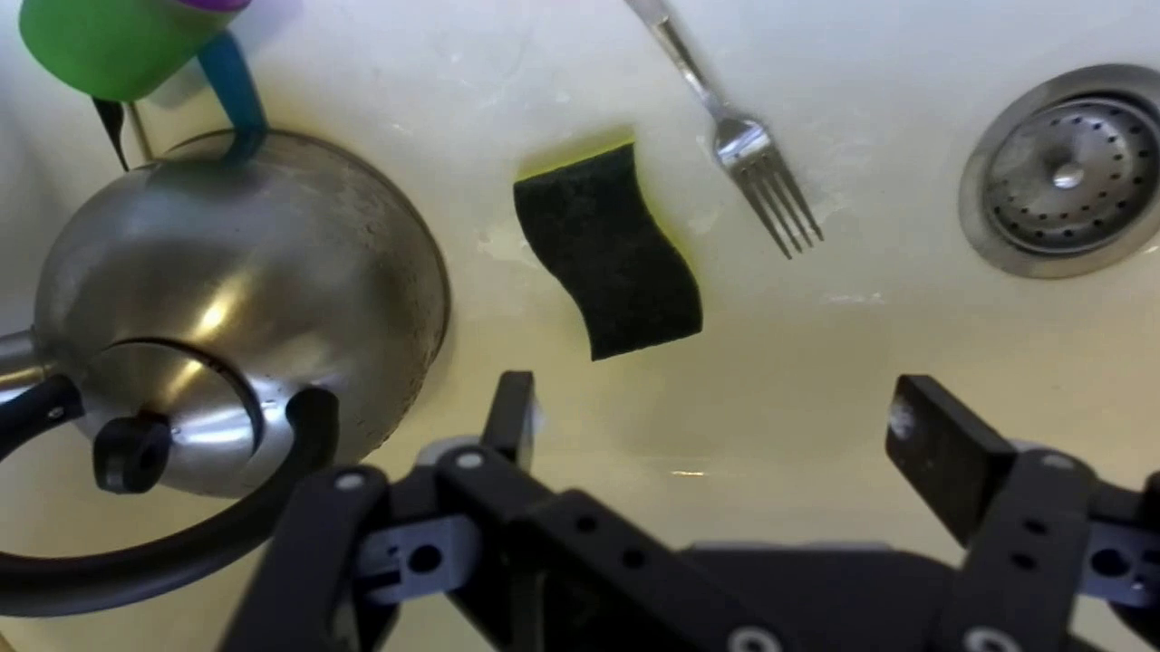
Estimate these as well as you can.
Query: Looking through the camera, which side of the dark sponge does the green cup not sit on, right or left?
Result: Right
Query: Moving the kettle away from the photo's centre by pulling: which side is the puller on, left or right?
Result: Left
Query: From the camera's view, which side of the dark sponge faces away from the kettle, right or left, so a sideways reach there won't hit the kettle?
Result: Right
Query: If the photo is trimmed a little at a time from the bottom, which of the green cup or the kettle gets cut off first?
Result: The kettle
